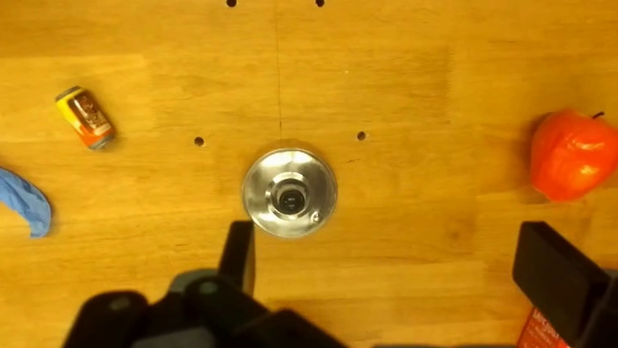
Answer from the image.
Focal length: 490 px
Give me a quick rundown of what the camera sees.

A round metal lid with a dark-centred knob sits near the middle of a wooden surface, with a small battery-shaped item and something blue off to the left. A red apple-like fruit is on the right, and a red item is partly hidden at the lower right. The black gripper fingers reach in from the bottom.

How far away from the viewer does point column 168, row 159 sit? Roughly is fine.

approximately 48 centimetres

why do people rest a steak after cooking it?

Resting lets the juices settle back into the meat, so less runs out when you cut it.

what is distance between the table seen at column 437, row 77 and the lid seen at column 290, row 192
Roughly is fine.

approximately 18 centimetres

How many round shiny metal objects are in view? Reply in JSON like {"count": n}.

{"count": 1}

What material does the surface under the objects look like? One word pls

Wood

